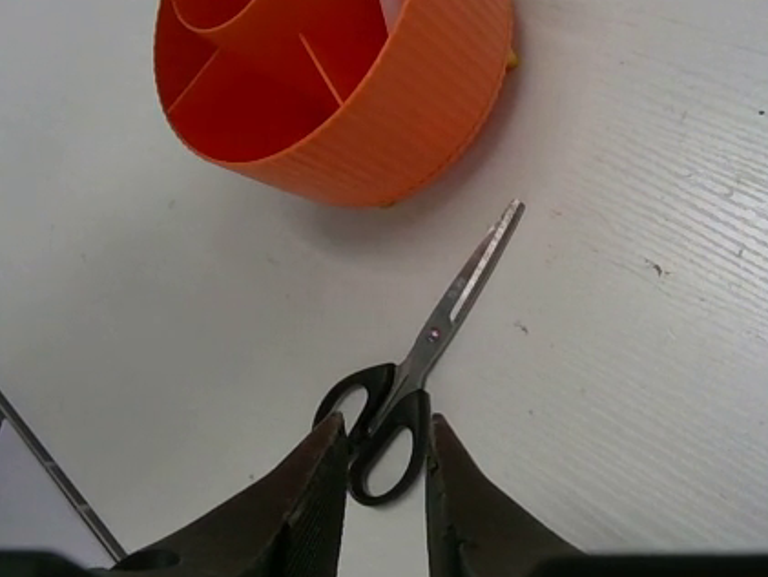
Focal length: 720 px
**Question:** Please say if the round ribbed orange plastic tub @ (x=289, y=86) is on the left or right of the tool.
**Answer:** left

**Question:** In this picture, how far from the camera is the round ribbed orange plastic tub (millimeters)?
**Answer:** 315 millimetres

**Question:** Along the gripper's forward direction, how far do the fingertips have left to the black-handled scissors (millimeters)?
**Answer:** 111 millimetres

